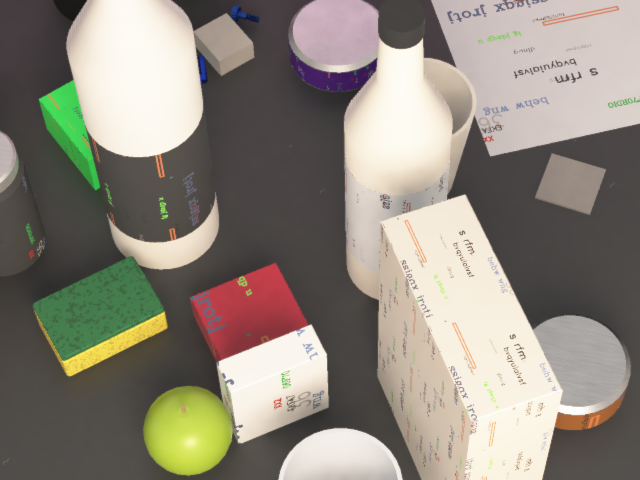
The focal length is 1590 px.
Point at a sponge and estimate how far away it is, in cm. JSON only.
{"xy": [100, 315], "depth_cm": 121.4}
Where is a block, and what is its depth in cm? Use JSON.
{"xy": [223, 44], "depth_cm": 136.9}
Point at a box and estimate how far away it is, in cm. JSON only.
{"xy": [460, 351], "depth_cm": 97.8}
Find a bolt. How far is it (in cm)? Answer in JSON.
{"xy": [242, 15], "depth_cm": 139.9}
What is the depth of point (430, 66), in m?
1.252
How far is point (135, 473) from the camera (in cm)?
117.8
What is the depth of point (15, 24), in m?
1.412
